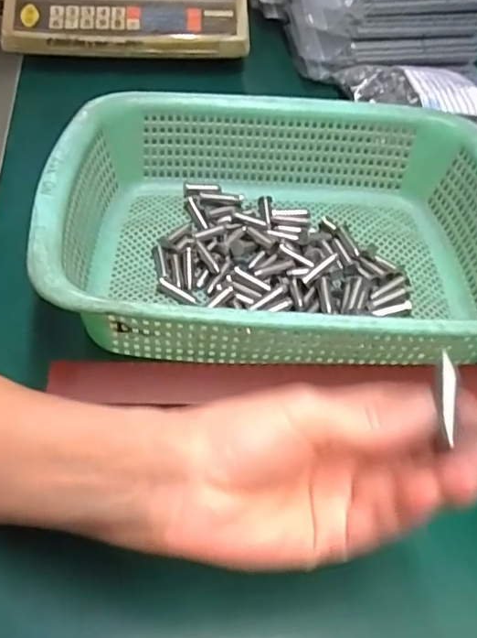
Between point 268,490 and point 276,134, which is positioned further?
point 276,134

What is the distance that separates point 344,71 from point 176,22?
0.180 m

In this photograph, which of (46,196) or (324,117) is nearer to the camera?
(46,196)

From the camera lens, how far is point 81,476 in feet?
0.734

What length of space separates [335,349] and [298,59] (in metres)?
0.400

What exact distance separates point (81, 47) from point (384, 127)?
329 mm

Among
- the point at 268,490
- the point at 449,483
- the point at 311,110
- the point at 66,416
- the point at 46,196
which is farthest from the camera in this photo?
the point at 311,110

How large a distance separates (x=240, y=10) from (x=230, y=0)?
0.014m

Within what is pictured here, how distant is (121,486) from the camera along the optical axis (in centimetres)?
21.7

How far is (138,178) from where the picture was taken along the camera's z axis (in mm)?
432

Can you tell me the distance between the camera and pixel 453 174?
417 millimetres

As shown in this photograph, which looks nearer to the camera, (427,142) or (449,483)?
(449,483)

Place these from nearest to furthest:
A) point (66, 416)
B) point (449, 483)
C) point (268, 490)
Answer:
point (449, 483) → point (268, 490) → point (66, 416)

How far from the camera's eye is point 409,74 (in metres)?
0.532

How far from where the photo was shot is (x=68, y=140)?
35.3cm

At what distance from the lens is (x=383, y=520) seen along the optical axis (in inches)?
8.41

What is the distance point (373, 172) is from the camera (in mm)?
448

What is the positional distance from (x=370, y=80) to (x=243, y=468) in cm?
45.7

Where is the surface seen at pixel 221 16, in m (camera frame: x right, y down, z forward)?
(-0.018, -0.317, 0.569)

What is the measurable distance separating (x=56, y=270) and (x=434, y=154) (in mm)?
297

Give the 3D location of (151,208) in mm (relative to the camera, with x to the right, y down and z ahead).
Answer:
(-68, -86, 427)

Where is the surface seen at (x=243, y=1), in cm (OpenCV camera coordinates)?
(0.5, -33.4, 57.3)

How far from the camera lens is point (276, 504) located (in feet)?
0.722
